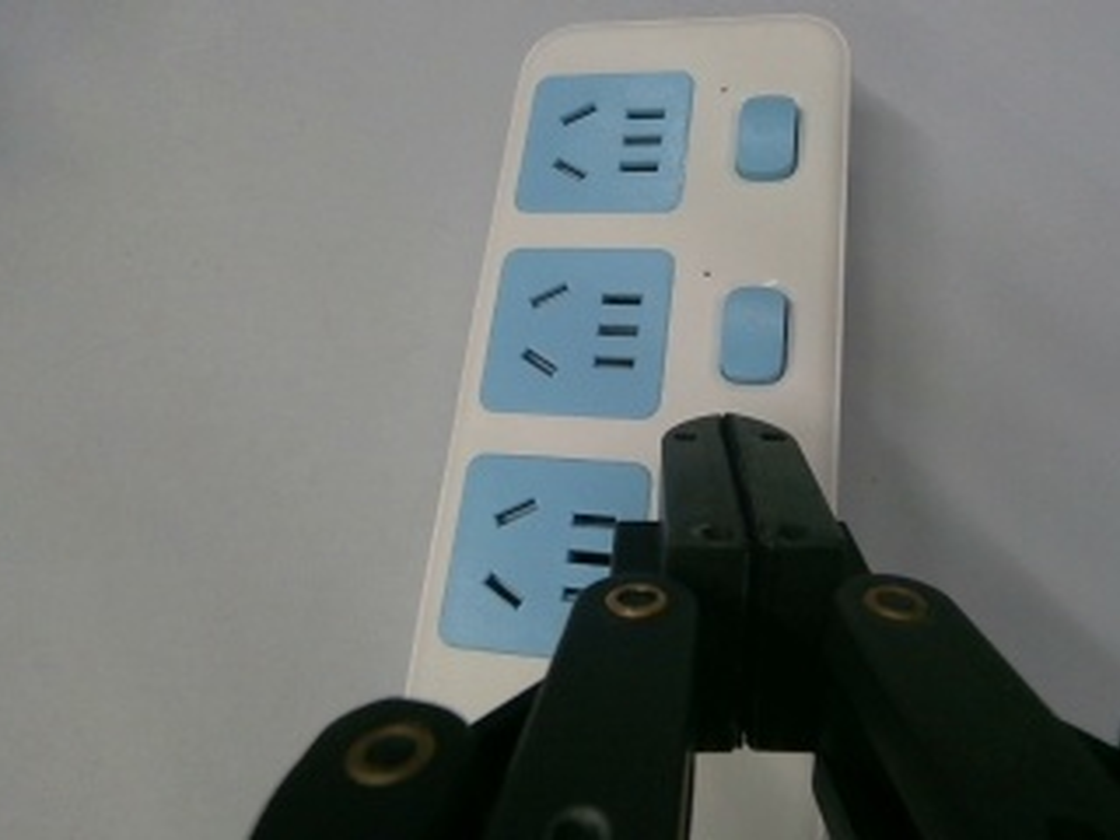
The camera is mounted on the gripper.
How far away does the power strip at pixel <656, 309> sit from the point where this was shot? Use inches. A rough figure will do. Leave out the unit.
6

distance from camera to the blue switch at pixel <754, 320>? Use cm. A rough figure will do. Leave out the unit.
14

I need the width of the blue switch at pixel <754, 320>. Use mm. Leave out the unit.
11

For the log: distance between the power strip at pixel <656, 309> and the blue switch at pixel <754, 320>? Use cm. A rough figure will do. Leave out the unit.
2

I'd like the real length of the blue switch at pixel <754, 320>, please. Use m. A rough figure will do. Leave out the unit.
0.02

